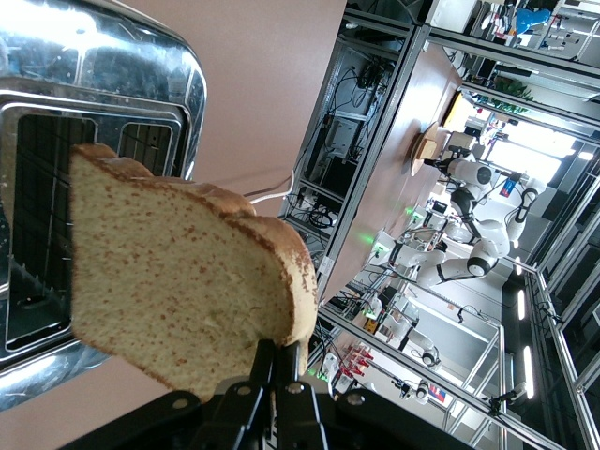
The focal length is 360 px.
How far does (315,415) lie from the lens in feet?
0.324

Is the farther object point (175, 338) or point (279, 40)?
point (279, 40)

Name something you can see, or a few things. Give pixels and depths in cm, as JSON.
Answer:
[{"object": "bread", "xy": [179, 292], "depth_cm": 16.2}]

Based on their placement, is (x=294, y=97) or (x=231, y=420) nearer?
(x=231, y=420)

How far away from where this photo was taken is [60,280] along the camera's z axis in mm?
237

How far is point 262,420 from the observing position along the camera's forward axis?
0.120m

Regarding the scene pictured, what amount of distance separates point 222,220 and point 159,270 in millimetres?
46

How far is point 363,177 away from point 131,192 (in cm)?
127.6

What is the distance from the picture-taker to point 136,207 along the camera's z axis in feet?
0.537

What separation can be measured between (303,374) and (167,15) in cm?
40.5

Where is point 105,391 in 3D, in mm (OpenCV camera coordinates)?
(-322, 270, 588)

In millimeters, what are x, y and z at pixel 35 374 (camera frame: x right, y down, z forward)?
(-169, 94, 227)

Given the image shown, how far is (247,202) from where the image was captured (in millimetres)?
159

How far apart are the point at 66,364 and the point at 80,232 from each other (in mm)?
118

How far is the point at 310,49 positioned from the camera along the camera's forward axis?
0.644 meters

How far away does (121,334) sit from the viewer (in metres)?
0.188

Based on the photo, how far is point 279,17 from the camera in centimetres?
54.0

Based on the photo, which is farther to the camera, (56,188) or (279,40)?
(279,40)
